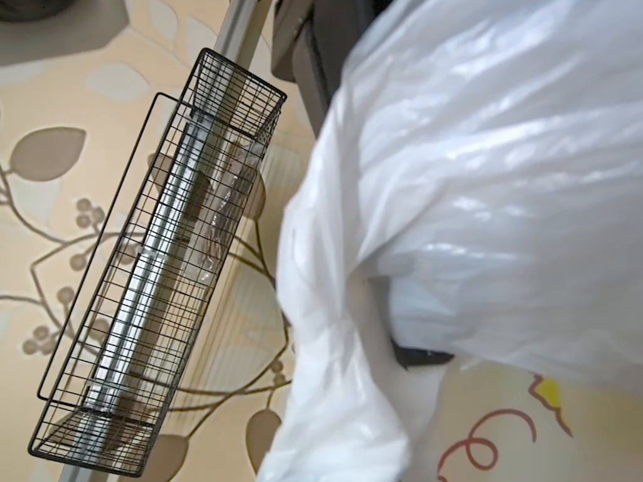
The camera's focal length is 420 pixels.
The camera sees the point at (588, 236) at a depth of 5.8 centimeters.
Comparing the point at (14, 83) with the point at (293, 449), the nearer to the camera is the point at (293, 449).
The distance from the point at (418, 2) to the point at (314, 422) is 7.3 centimeters.
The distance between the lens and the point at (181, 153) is 53.7 centimeters.
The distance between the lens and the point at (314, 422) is 8.2 centimeters.
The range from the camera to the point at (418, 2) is 6.9 centimeters.
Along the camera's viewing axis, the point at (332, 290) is 8.0 centimeters out.
